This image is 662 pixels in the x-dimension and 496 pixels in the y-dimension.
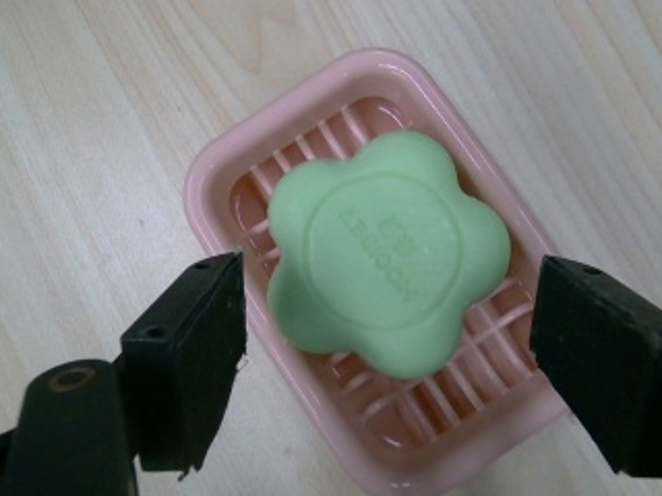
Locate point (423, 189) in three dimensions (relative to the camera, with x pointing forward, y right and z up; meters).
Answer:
(0.112, 0.023, 0.015)

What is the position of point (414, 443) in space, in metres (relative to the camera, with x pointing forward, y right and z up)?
(0.140, 0.026, -0.061)

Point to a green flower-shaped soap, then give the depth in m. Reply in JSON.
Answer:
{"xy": [387, 265], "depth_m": 0.111}

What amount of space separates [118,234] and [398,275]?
11.4cm

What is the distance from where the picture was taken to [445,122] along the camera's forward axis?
0.434 feet

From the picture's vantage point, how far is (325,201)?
4.50 inches

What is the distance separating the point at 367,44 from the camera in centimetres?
16.8

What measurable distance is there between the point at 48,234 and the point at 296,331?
0.386 feet

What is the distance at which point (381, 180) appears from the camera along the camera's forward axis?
0.11 meters

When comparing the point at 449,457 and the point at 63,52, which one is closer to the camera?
the point at 449,457

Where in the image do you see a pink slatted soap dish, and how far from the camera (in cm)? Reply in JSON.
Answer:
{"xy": [218, 176], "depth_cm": 14.0}

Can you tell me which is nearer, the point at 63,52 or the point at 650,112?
the point at 650,112

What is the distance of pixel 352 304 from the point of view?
11.1cm

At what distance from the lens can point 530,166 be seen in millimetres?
160

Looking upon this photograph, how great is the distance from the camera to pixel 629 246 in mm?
155

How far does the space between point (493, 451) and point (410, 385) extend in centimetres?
3.0

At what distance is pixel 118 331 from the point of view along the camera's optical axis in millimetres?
168

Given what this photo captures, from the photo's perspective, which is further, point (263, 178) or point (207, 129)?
point (207, 129)

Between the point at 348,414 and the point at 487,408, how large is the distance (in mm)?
42
